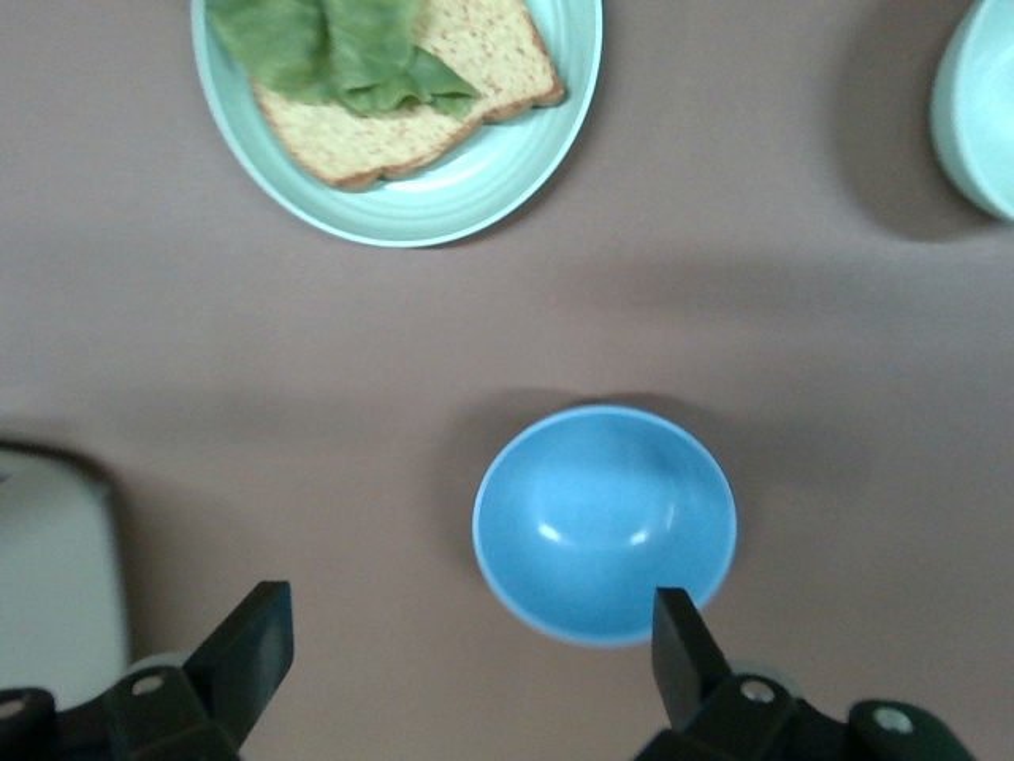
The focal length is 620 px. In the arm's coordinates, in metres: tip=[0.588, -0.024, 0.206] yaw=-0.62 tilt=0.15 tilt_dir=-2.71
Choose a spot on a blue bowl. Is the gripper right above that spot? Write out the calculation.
Blue bowl: at (604, 506)
Going straight down, the gripper lands at: (514, 439)
Gap right in the image ≈ 0.050 m
Gap up in the image ≈ -0.053 m
Image right, in the arm's axes = (cos(yaw), sin(yaw)) = (cos(-0.62), sin(-0.62)) = (0.814, -0.581)
Image up, in the arm's axes = (-sin(yaw), cos(yaw)) = (0.581, 0.814)
Move = gap right × image right + gap up × image up = 0.050 × (0.814, -0.581) + (-0.053) × (0.581, 0.814) = (0.010, -0.072) m
Target = tip + move = (0.588, -0.024) + (0.010, -0.072) = (0.598, -0.096) m
Length of the move = √(0.010² + (-0.072)²) = 0.073 m
Lined up (within 0.02 m)? 0.073 ≥ 0.02, so no
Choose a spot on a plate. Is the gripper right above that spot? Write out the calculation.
Plate: at (449, 202)
Going straight down, the gripper lands at: (514, 439)
Gap right in the image ≈ -0.035 m
Gap up in the image ≈ 0.123 m
Image right, in the arm's axes = (cos(yaw), sin(yaw)) = (cos(-0.62), sin(-0.62)) = (0.814, -0.581)
Image up, in the arm's axes = (-sin(yaw), cos(yaw)) = (0.581, 0.814)
Move = gap right × image right + gap up × image up = -0.035 × (0.814, -0.581) + 0.123 × (0.581, 0.814) = (0.043, 0.120) m
Target = tip + move = (0.588, -0.024) + (0.043, 0.120) = (0.631, 0.096) m
Length of the move = √(0.043² + 0.120²) = 0.127 m
Lined up (within 0.02 m)? 0.127 ≥ 0.02, so no
